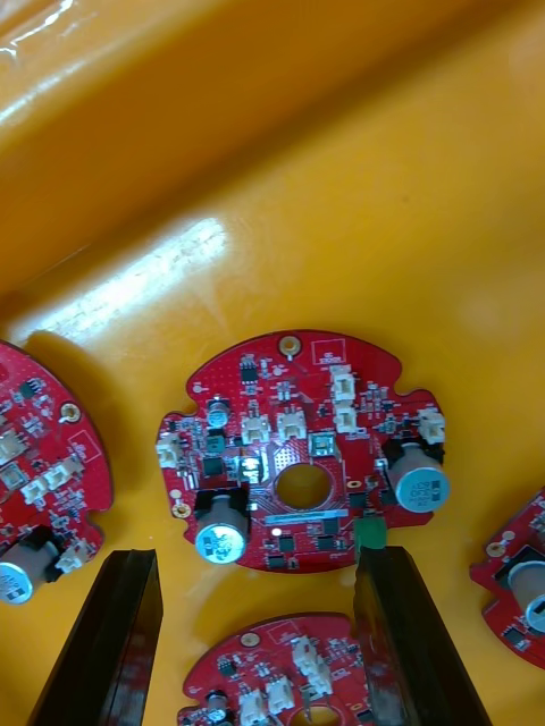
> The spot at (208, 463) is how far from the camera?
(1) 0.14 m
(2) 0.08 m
1
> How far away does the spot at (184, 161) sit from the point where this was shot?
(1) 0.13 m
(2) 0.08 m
1
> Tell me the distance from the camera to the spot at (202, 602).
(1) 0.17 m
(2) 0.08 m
1
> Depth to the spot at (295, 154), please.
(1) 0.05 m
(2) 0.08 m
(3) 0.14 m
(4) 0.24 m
3
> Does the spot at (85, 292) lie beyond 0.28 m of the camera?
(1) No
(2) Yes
1
